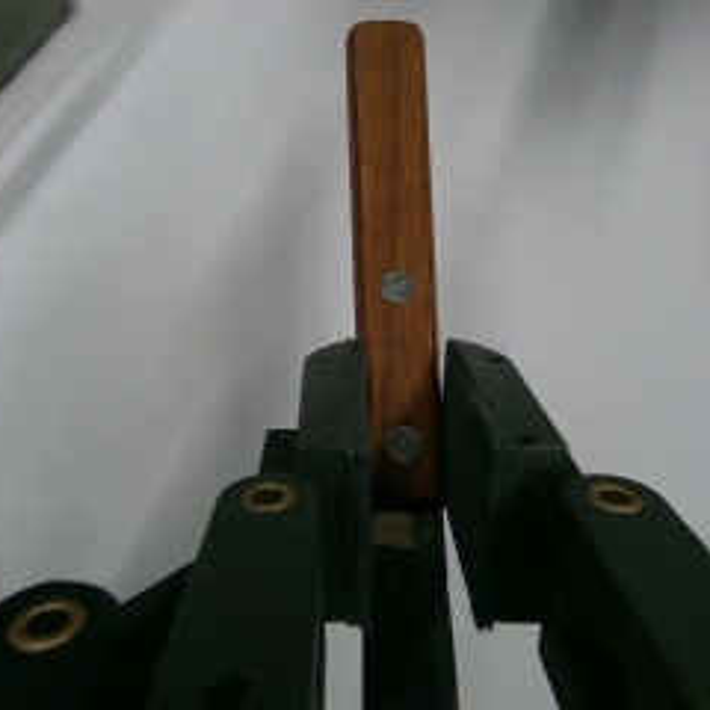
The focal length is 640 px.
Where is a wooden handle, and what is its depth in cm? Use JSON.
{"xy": [394, 297], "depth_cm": 9.7}
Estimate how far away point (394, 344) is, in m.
0.095
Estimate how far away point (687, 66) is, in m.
0.237
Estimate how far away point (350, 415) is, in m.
0.081
